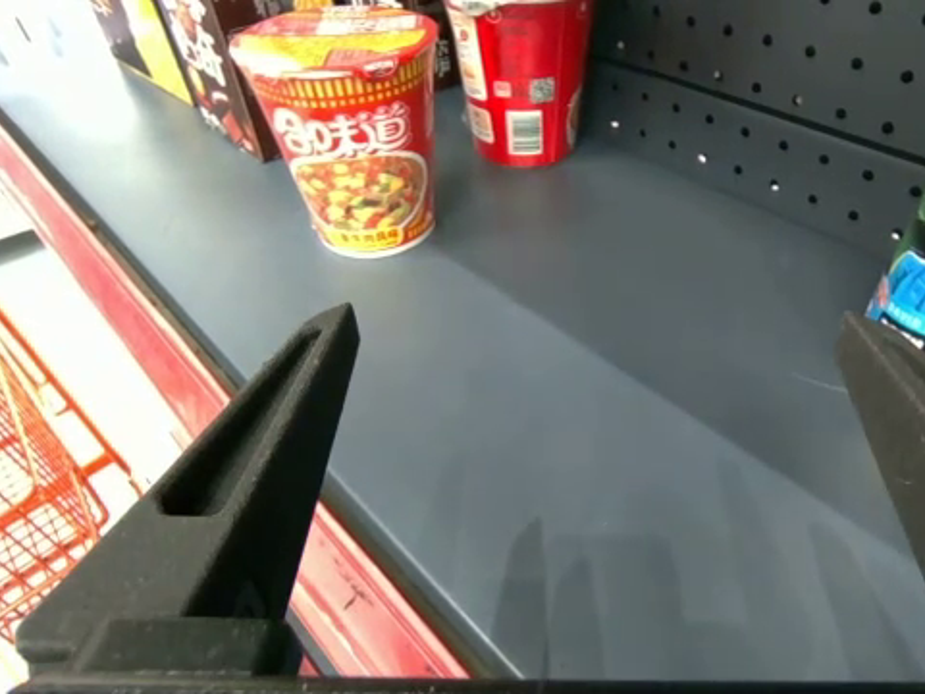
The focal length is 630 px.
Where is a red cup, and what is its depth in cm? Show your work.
Location: (519, 78)
Opposite edges: (463, 83), (582, 83)
Apparent span = 582 - 463 = 119 px
Physical span: about 7.4 cm
Distance = focal length * physical span / apparent span = 630 * 7.4 / 119 = 39.2 cm
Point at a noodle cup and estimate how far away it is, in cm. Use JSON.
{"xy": [353, 126], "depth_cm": 28.3}
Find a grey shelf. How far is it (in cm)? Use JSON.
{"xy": [579, 347], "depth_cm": 28.6}
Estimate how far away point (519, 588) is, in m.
0.211
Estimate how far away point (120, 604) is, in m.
0.064
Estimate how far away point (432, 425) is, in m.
0.258
